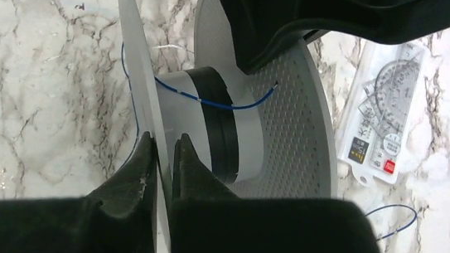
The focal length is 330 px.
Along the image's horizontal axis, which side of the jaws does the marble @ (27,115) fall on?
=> left
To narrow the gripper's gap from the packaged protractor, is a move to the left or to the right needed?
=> right
